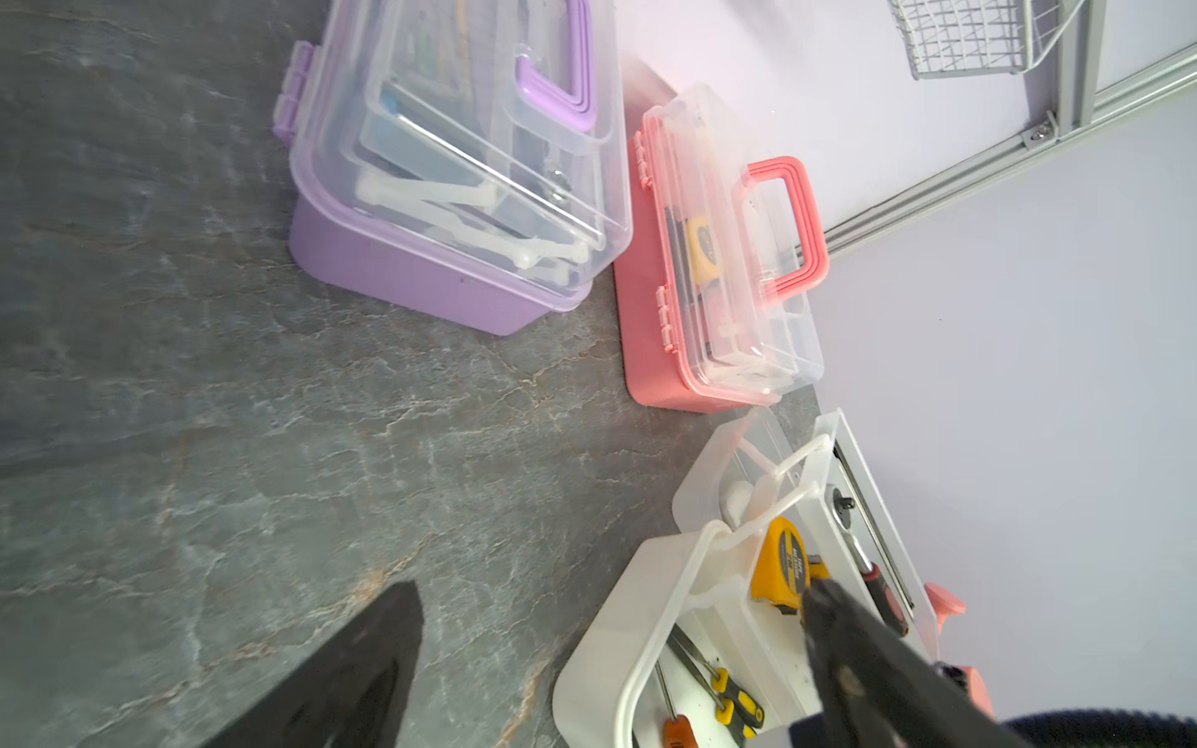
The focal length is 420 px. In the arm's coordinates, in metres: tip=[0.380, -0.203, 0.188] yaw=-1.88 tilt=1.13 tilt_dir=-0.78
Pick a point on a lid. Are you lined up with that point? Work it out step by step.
Lid: pixel (742, 229)
Going straight down, the gripper lands at: (364, 600)
Gap right in the image: about 0.197 m
Gap up in the image: about 0.263 m
Image right, in the arm's axes = (cos(yaw), sin(yaw)) = (cos(-1.88), sin(-1.88)) = (-0.304, -0.953)
Image up, in the arm's axes = (-sin(yaw), cos(yaw)) = (0.953, -0.304)
Move = gap right * image right + gap up * image up = 0.197 * (-0.304, -0.953) + 0.263 * (0.953, -0.304) = (0.191, -0.268) m
Goal = tip + move = (0.380, -0.203) + (0.191, -0.268) = (0.571, -0.471) m
Distance to move = sqrt(0.191^2 + (-0.268)^2) = 0.329 m
Lined up (within 0.02 m)? 0.329 >= 0.02, so no
